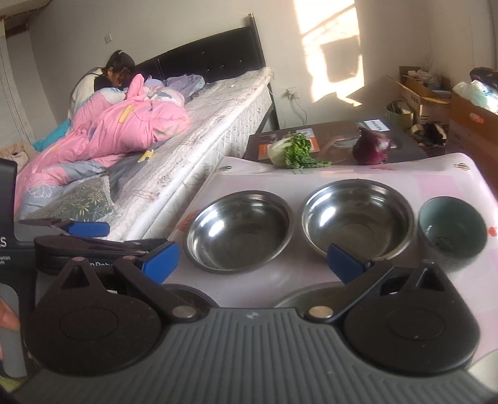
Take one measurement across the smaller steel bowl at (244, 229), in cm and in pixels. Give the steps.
Actual size ~ 17.7 cm
Edges: (183, 246), (292, 219)
Size in pixels = sqrt((292 - 183)**2 + (246 - 219)**2) = 112 px
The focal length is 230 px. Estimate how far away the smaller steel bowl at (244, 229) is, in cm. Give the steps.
Distance = focal length * actual size / size in pixels = 230 * 17.7 / 112 = 36.3 cm
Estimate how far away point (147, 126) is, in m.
0.752
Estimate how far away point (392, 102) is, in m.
1.486
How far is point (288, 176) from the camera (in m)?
0.532
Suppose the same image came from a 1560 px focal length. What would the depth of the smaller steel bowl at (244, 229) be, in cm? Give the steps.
Distance = focal length * actual size / size in pixels = 1560 * 17.7 / 112 = 246.5 cm
